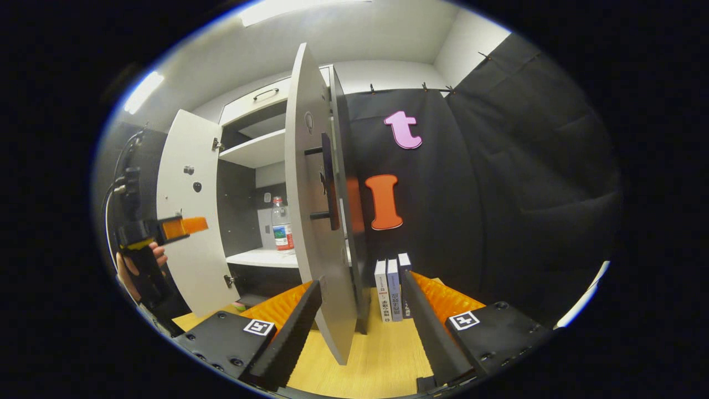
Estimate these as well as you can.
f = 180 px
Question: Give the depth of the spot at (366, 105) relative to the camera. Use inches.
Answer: 36.8 in.

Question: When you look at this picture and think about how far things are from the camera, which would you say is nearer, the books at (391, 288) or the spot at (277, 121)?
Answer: The books at (391, 288).

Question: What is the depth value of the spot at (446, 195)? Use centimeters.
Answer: 83.9 cm.

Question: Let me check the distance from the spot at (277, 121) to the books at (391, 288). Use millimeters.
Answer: 849 mm.

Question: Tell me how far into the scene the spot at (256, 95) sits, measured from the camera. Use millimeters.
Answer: 507 mm.

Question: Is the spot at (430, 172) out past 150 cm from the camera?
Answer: No.

